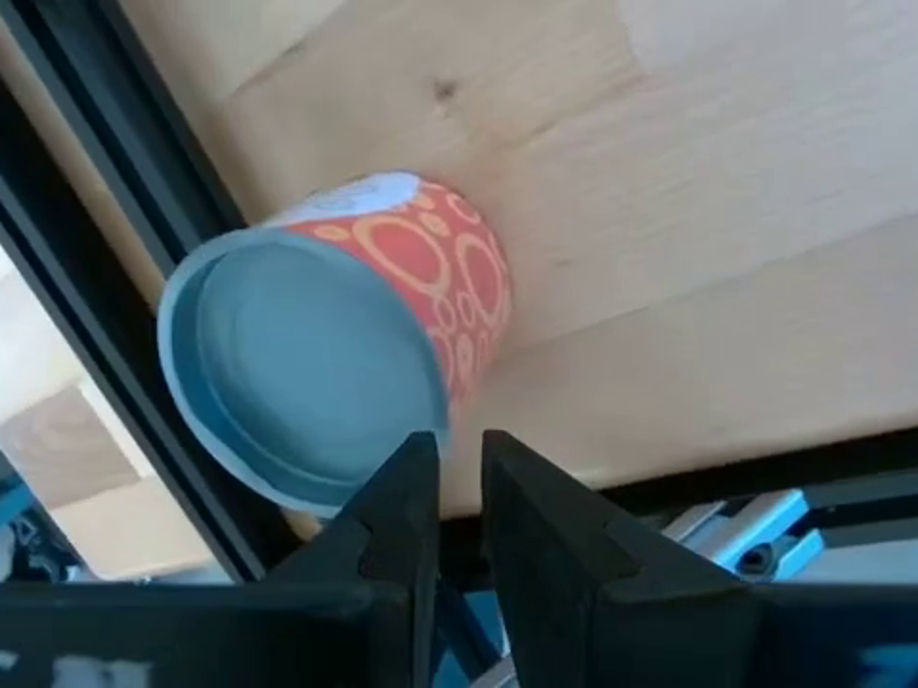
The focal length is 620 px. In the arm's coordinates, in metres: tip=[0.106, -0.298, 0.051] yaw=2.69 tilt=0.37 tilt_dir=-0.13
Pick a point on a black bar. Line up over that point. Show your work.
Black bar: pixel (79, 44)
Spot straight below the gripper: (503, 351)
Offset right in the image ≈ -0.122 m
Offset up in the image ≈ 0.066 m
Image right, in the arm's axes = (cos(yaw), sin(yaw)) = (cos(2.69), sin(2.69)) = (-0.900, 0.436)
Image up, in the arm's axes = (-sin(yaw), cos(yaw)) = (-0.436, -0.900)
Move = offset right × image right + offset up × image up = -0.122 × (-0.900, 0.436) + 0.066 × (-0.436, -0.900) = (0.081, -0.113) m
Goal = tip + move = (0.106, -0.298) + (0.081, -0.113) = (0.187, -0.411) m
Length of the move = √(0.081² + (-0.113)²) = 0.139 m
Lined up before the move (within 0.02 m)? 0.139 ≥ 0.02, so no
